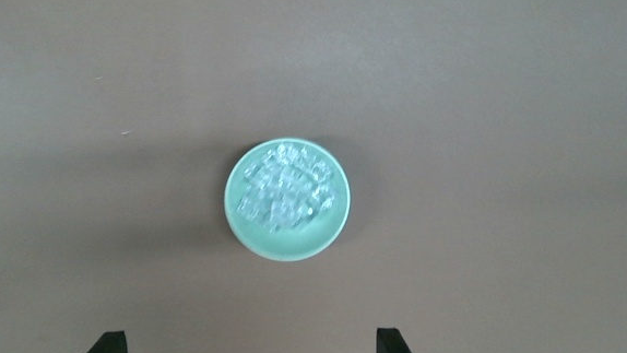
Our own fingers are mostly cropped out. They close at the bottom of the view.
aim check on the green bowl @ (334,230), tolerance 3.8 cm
no
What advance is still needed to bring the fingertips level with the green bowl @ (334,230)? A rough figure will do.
Around 30 cm to go.
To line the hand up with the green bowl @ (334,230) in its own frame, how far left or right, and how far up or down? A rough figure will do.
You'd move 7 cm right and 3 cm down.
